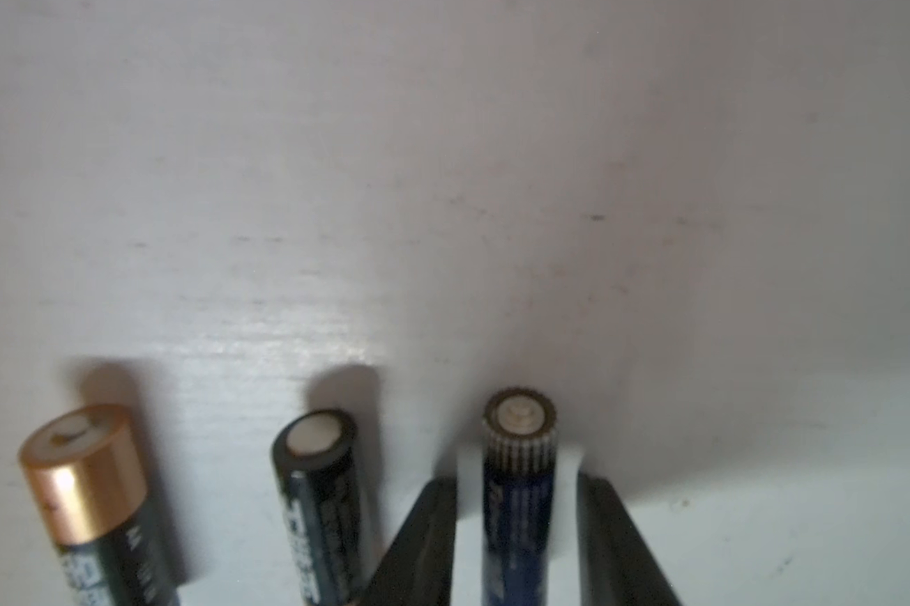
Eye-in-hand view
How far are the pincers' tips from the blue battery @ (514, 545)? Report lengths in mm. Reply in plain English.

The gap from the gripper tips to the blue battery @ (514, 545) is around 14 millimetres.

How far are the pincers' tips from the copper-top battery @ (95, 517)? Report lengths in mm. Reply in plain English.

The gap from the gripper tips to the copper-top battery @ (95, 517) is around 72 millimetres.

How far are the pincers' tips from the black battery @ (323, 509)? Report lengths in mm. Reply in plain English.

The gap from the gripper tips to the black battery @ (323, 509) is around 37 millimetres.

